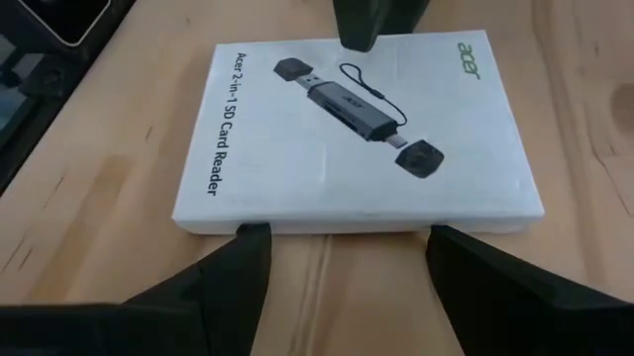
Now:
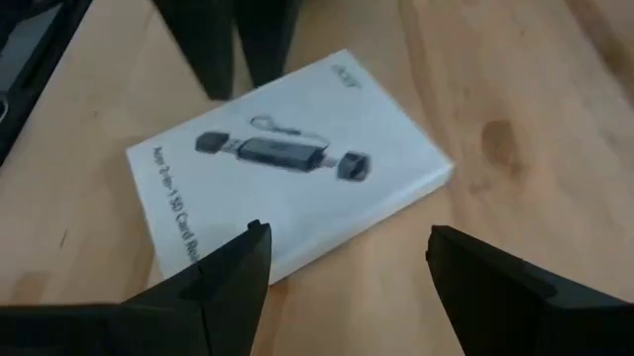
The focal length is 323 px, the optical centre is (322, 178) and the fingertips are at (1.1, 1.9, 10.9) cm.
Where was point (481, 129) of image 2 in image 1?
[612, 90]
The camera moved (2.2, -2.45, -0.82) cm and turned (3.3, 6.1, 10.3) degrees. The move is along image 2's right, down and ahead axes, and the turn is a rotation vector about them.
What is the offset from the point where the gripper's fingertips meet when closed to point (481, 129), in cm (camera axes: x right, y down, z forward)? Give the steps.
Match in image 1: (612, 90)
Lens distortion: small
With the camera's turn undone = (612, 90) rotated by (-3.3, -6.1, -10.3) degrees = (535, 73)
Shift in y = 73 - 129 = -56 px
Pixels from centre = 73 - 178 = -105 px
Depth = (focal length * move down - pixels from centre * move ahead) / shift = (323 * (-2.45) - (-105) * (-0.82)) / (-56) = (-791.35 - 86.1) / (-56) = -877.45 / (-56) = 15.7 cm
Right of the camera = (x - centre x) * depth / focal length = (481 - 322) * 15.7 / 323 = 7.7 cm
Down from the camera = (y - centre y) * depth / focal length = (129 - 178) * 15.7 / 323 = -2.4 cm
From the fingertips = (right, down, depth) - fingertips = (7.7, -2.4, 15.7) - (1.1, 1.9, 10.9) = (6.6, -4.3, 4.8) cm
Would closing now pinch that exact spot? no
